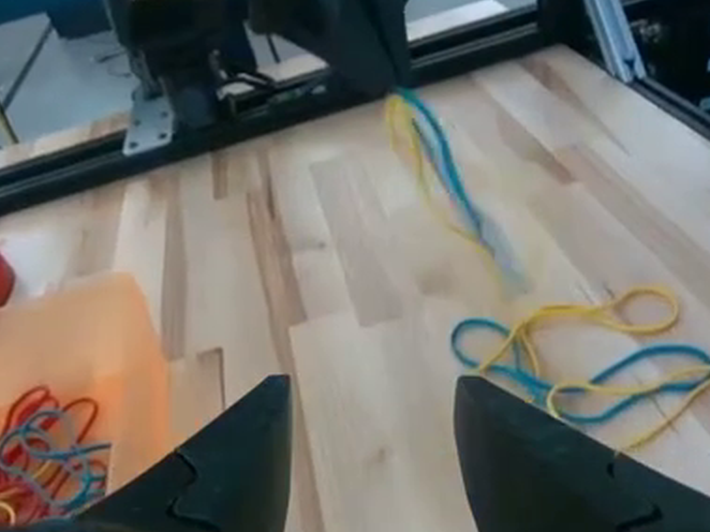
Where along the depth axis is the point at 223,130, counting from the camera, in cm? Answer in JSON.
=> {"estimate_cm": 58.9}
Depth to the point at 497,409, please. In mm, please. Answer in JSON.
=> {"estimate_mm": 90}
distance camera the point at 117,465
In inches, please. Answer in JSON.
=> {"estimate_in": 9.8}
